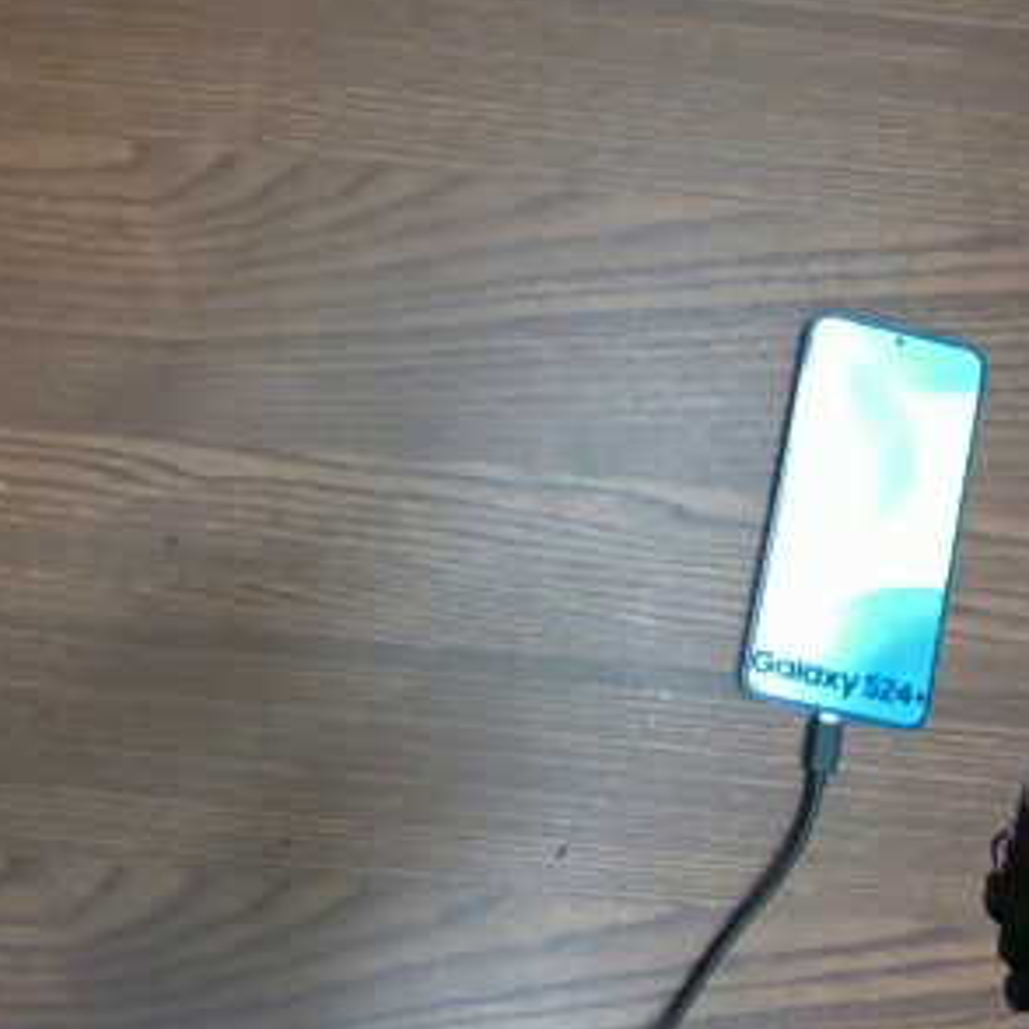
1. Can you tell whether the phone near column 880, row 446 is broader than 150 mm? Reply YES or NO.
NO
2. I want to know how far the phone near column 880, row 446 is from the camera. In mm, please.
roughly 457 mm
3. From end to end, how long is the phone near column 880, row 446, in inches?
roughly 6.2 in
